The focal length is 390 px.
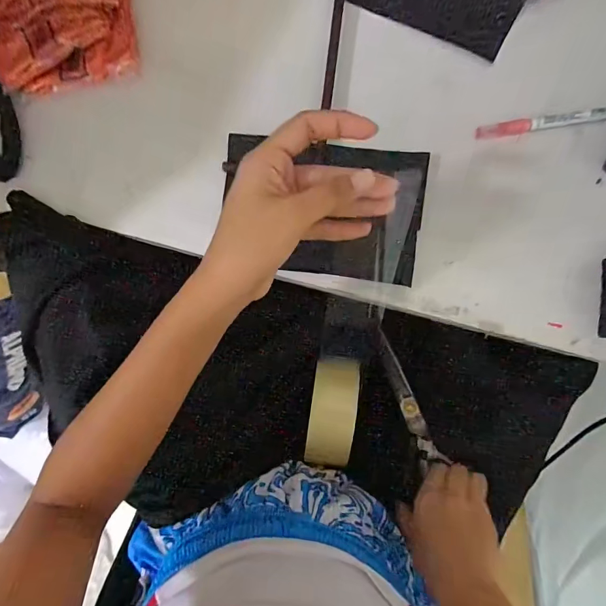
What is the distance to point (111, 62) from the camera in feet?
1.301

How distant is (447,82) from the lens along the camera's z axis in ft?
1.370

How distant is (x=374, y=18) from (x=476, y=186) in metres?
0.188

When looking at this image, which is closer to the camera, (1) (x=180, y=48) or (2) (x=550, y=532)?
(1) (x=180, y=48)

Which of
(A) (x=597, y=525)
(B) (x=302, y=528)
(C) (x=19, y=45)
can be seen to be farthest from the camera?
(A) (x=597, y=525)

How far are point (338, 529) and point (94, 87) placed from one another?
478 millimetres

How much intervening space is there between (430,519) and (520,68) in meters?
0.429

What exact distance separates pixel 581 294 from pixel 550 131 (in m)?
0.155

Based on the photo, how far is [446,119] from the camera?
41.4 cm

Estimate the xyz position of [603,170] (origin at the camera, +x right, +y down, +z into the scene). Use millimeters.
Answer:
(280, -120, 403)

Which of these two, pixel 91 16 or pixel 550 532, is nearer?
pixel 91 16

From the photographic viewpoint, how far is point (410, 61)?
0.420 m

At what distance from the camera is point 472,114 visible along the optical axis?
16.12 inches

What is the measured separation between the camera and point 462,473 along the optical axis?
1.223 feet

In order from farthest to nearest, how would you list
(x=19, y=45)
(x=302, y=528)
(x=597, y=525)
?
(x=597, y=525)
(x=19, y=45)
(x=302, y=528)

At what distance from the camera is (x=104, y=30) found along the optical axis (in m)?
0.390

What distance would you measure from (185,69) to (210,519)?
1.461 feet

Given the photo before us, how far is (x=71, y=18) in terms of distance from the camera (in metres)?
0.385

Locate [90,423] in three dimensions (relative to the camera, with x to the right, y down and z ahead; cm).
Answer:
(-15.0, 8.6, 26.1)

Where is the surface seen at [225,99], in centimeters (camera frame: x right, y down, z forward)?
(-7.9, -19.7, 41.6)

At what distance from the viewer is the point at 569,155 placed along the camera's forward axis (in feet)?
1.334

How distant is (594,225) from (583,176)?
4.8cm

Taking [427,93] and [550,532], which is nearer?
[427,93]
